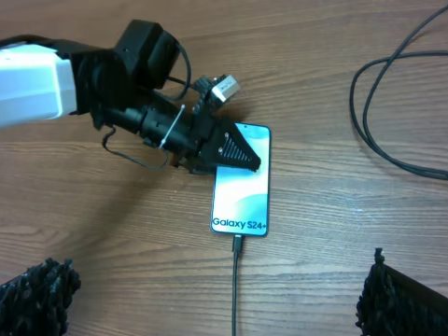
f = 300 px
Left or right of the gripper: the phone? right
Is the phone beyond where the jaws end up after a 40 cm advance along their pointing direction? no
